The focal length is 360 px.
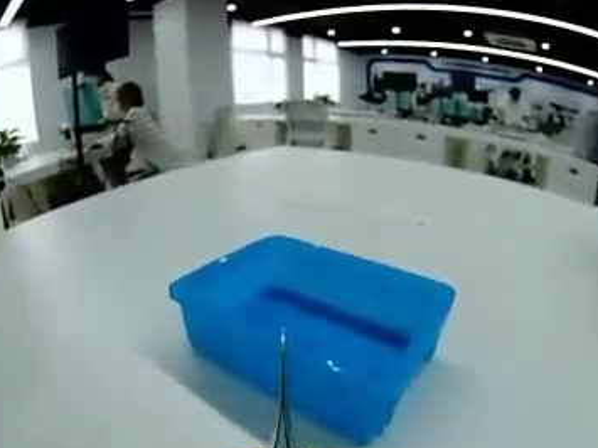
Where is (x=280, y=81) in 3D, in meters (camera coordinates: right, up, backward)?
(-0.289, 2.502, -5.877)

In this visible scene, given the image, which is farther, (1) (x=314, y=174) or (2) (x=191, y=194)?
(1) (x=314, y=174)

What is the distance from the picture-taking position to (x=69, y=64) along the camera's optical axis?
1.520m

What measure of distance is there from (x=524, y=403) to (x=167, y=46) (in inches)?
187.79

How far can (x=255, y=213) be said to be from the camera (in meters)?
0.541

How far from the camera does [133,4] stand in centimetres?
379.6

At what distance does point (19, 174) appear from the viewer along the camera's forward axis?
1.579 meters

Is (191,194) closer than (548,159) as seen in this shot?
Yes

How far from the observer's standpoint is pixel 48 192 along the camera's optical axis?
2273 mm

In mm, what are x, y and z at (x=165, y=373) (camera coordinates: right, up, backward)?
(-92, -101, -218)

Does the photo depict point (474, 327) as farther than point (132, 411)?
Yes

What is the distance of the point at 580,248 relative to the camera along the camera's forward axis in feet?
1.429

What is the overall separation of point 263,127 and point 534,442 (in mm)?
3389

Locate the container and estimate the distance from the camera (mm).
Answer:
(315, 322), 273 mm

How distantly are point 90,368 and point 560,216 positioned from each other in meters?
0.793

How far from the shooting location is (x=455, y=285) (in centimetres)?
33.2

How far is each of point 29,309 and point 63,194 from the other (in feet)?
8.245

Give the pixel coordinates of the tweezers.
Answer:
[282,394]

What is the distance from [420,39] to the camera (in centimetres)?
527.2
